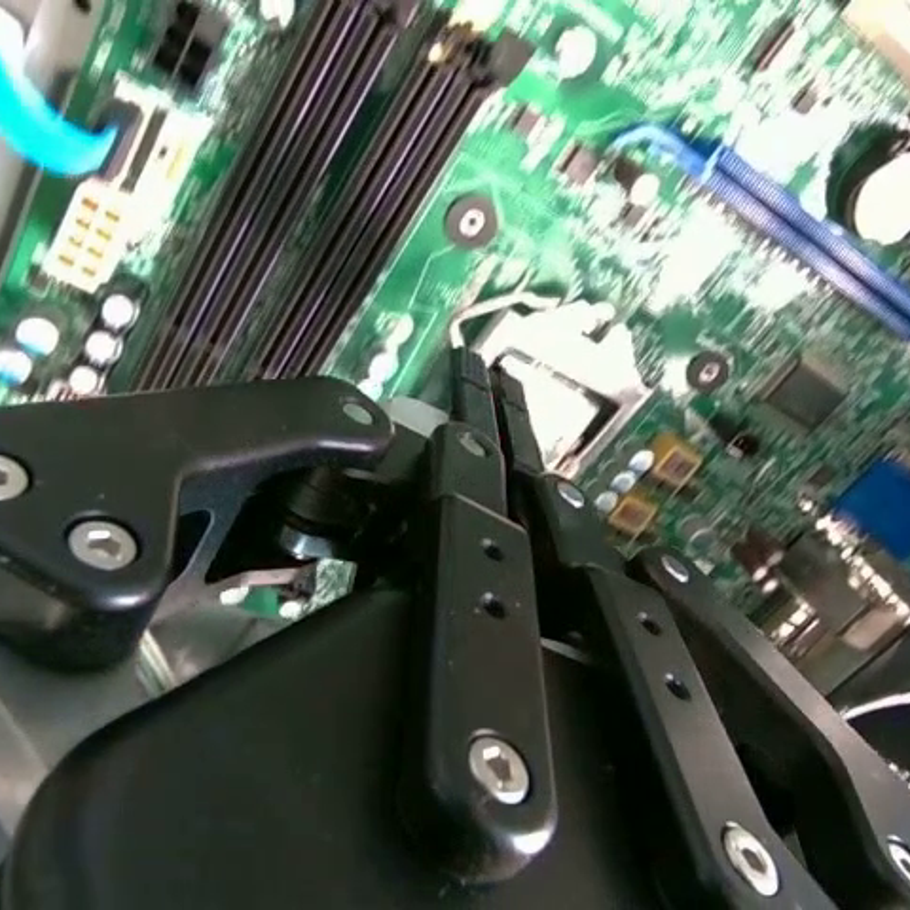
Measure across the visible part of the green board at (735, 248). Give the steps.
Physical size ≈ 11.3 cm
Edge pixels: (600, 494), (852, 37)
Size in pixels = √((852 - 600)² + (494 - 37)²) = 522 px
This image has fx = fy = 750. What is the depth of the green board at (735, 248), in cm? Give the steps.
Depth = focal length · physical size / size in pixels = 750 · 11.3 / 522 = 16.2 cm
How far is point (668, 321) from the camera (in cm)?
18.0
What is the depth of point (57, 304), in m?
0.157
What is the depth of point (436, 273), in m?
0.166
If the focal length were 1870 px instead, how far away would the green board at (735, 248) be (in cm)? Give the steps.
Depth = focal length · physical size / size in pixels = 1870 · 11.3 / 522 = 40.5 cm
